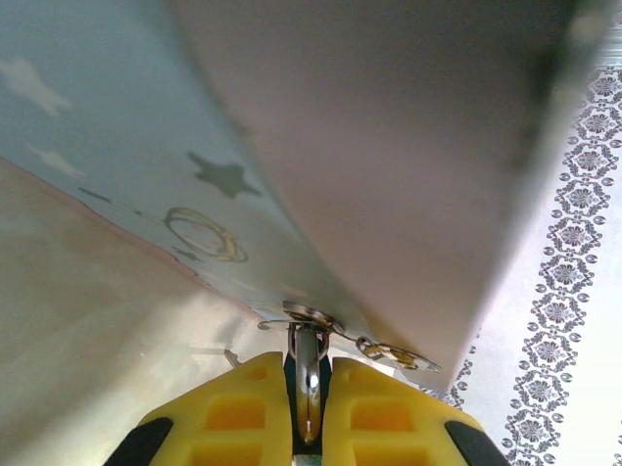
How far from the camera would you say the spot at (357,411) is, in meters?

0.070m.

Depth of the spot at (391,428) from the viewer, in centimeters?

7.1cm.

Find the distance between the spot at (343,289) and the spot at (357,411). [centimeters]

2.2cm.

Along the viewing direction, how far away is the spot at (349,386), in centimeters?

7.6cm.

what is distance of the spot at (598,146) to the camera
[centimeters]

59.6cm.

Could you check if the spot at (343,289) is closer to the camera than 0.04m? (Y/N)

N.

